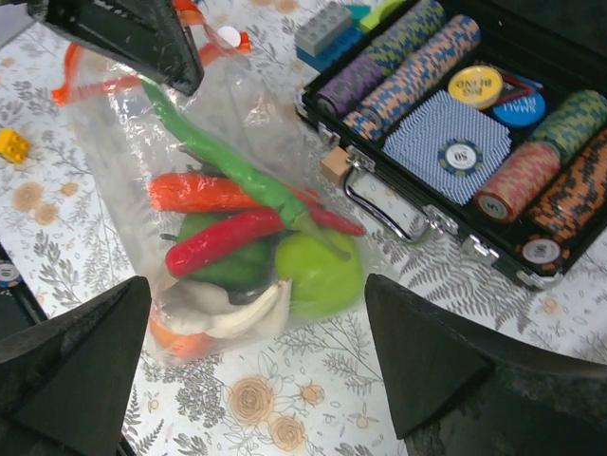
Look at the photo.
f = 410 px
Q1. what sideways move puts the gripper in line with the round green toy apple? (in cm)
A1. right by 5.3

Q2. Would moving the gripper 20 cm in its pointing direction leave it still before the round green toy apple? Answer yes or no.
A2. No

